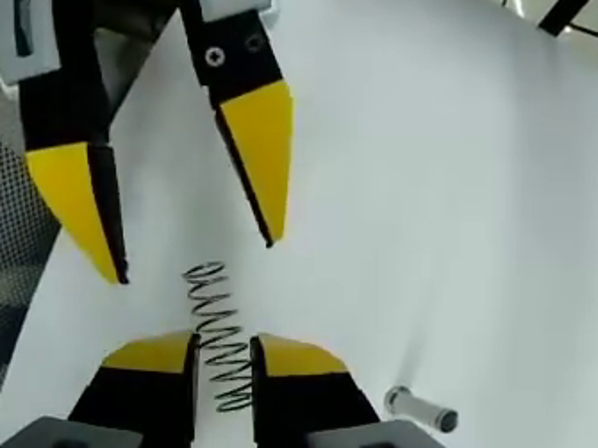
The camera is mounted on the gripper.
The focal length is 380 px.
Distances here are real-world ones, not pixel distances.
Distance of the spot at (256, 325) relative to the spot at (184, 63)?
About 17 cm.

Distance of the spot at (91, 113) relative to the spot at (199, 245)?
About 11 cm.

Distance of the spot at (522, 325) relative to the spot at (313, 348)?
About 20 cm.

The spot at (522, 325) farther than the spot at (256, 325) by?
The spot at (522, 325) is farther by 3 cm.

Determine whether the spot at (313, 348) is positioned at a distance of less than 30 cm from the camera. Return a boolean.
True

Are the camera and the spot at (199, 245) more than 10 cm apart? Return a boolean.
True

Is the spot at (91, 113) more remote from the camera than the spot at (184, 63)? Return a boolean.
False

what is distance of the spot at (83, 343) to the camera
Roughly 18 cm.

